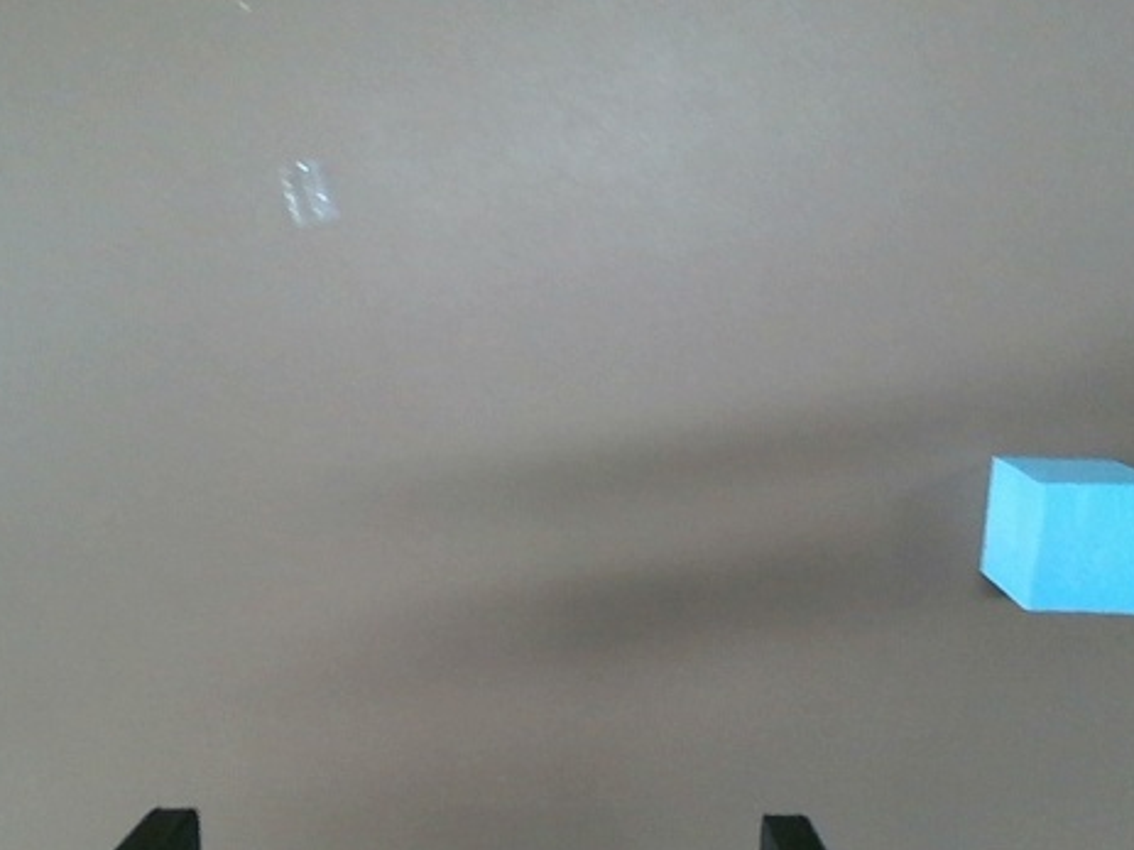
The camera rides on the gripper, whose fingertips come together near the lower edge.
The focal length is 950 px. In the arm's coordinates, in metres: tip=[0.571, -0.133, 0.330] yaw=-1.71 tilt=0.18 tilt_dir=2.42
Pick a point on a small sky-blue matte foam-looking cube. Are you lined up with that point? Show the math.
Small sky-blue matte foam-looking cube: at (1078, 530)
Where the gripper would land: (586, 444)
Offset right in the picture ≈ 0.219 m
Offset up in the picture ≈ -0.025 m
Picture right, in the arm's axes = (cos(yaw), sin(yaw)) = (cos(-1.71), sin(-1.71)) = (-0.139, -0.990)
Picture up, in the arm's axes = (-sin(yaw), cos(yaw)) = (0.990, -0.139)
Move = offset right · picture right + offset up · picture up = 0.219 · (-0.139, -0.990) + (-0.025) · (0.990, -0.139) = (-0.055, -0.213) m
New position = tip + move = (0.571, -0.133) + (-0.055, -0.213) = (0.516, -0.346) m
Distance to move = √((-0.055)² + (-0.213)²) = 0.220 m
Lined up (within 0.02 m)? 0.220 ≥ 0.02, so no
